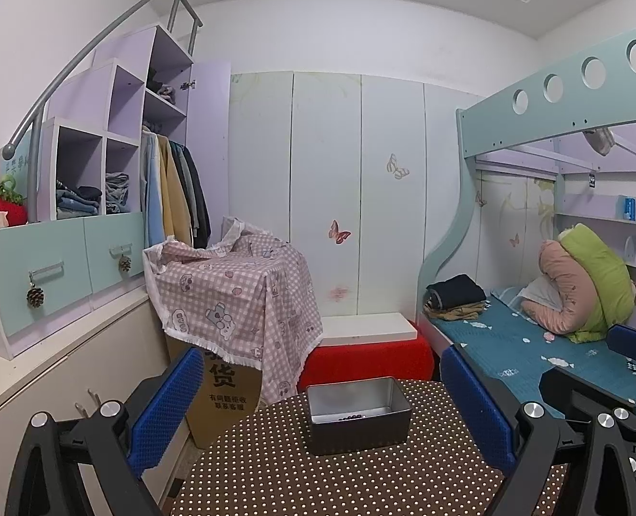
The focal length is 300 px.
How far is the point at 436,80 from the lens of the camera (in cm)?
157.8

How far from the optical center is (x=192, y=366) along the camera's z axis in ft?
0.342

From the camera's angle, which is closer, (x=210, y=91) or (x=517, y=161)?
(x=210, y=91)

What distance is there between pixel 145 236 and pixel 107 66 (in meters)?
0.717

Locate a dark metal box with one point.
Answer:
(357,416)

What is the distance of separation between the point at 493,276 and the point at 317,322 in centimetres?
124.3

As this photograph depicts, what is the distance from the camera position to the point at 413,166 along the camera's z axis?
5.441 feet

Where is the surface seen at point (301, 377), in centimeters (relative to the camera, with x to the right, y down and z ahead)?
(-8.5, 61.1, 143.4)

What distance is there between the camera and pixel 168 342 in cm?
101.6

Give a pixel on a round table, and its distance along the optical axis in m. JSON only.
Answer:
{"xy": [346, 499], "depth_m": 0.275}

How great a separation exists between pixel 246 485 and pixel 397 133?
1782 mm

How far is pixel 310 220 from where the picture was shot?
1.693 m

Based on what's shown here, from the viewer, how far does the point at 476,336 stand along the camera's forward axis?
128.5 cm

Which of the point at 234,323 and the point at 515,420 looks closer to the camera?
the point at 515,420

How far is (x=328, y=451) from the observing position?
356 millimetres

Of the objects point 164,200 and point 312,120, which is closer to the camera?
point 164,200

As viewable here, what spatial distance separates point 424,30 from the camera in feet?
4.966

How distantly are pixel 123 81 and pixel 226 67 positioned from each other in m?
0.739

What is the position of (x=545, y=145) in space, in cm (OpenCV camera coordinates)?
(168.0, -85.4, 161.5)
